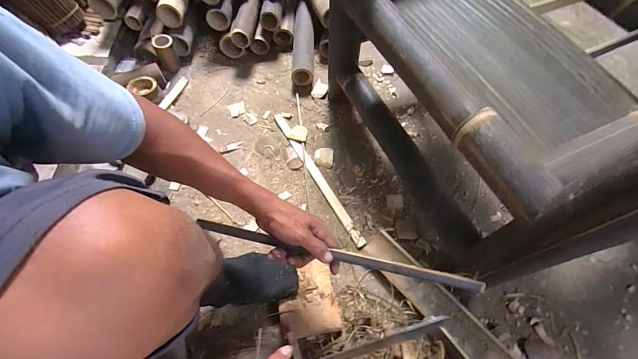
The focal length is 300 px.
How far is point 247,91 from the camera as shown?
895mm

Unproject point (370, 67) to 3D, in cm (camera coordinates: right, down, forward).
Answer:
(16.1, -35.2, 93.9)

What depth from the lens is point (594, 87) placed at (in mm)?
469

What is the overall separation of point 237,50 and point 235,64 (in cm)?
5.1

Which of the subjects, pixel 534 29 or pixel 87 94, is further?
pixel 534 29

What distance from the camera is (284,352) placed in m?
0.443

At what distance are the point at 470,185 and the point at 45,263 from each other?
79.2 cm

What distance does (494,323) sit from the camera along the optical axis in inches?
23.68

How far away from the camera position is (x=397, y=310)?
0.608 m

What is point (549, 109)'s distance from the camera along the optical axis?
45.1 centimetres

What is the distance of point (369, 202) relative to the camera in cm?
72.6

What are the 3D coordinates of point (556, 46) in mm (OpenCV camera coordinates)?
(393, -220, 495)

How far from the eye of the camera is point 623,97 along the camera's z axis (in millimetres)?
467

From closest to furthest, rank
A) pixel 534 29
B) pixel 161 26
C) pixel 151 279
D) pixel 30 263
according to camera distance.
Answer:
pixel 30 263, pixel 151 279, pixel 534 29, pixel 161 26

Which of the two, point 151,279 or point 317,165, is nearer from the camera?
point 151,279

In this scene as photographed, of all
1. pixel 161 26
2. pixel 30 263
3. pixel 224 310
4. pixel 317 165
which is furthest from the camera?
pixel 161 26

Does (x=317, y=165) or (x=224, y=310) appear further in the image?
(x=317, y=165)

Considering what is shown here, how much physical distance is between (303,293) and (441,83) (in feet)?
1.467

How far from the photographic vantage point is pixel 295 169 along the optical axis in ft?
2.534

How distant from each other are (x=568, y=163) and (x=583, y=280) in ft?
1.416

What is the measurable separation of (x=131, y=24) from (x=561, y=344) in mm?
1339

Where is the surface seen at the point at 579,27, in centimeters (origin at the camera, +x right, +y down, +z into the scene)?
(90.0, -52.4, 103.4)

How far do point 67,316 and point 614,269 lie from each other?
36.37 inches
